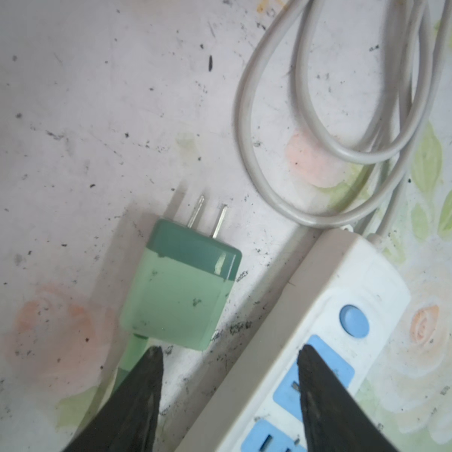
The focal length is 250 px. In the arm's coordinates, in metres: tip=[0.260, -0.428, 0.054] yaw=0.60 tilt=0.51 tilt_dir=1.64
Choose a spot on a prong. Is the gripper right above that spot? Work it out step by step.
Prong: at (219, 222)
Spot straight below the gripper: (221, 337)
Offset right in the picture ≈ 0.005 m
Offset up in the picture ≈ 0.048 m
Picture right, in the arm's axes = (cos(yaw), sin(yaw)) = (cos(0.60), sin(0.60)) = (0.825, 0.565)
Picture up, in the arm's axes = (-sin(yaw), cos(yaw)) = (-0.565, 0.825)
Move = offset right × picture right + offset up × picture up = 0.005 × (0.825, 0.565) + 0.048 × (-0.565, 0.825) = (-0.023, 0.042) m
Goal = tip + move = (0.260, -0.428) + (-0.023, 0.042) = (0.237, -0.386) m
Length of the move = √((-0.023)² + 0.042²) = 0.048 m
Lined up (within 0.02 m)? 0.048 ≥ 0.02, so no
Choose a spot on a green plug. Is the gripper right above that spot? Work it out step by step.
Green plug: at (186, 270)
Spot straight below the gripper: (221, 337)
Offset right in the picture ≈ -0.015 m
Offset up in the picture ≈ 0.030 m
Picture right, in the arm's axes = (cos(yaw), sin(yaw)) = (cos(0.60), sin(0.60)) = (0.825, 0.565)
Picture up, in the arm's axes = (-sin(yaw), cos(yaw)) = (-0.565, 0.825)
Move = offset right × picture right + offset up × picture up = -0.015 × (0.825, 0.565) + 0.030 × (-0.565, 0.825) = (-0.029, 0.016) m
Goal = tip + move = (0.260, -0.428) + (-0.029, 0.016) = (0.231, -0.412) m
Length of the move = √((-0.029)² + 0.016²) = 0.033 m
Lined up (within 0.02 m)? 0.033 ≥ 0.02, so no
